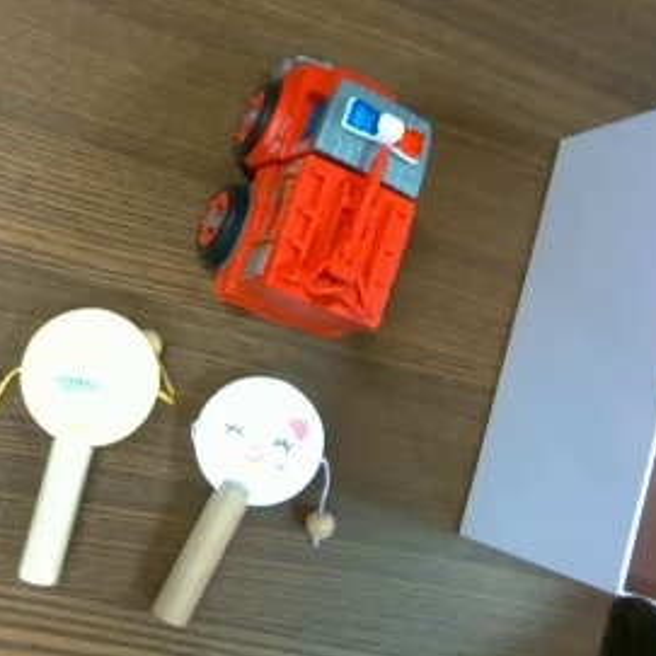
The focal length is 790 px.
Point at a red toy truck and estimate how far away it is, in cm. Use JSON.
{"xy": [303, 233], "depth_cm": 25.4}
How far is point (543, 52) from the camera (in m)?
0.366
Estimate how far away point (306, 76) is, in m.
0.284
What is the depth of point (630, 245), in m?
0.314
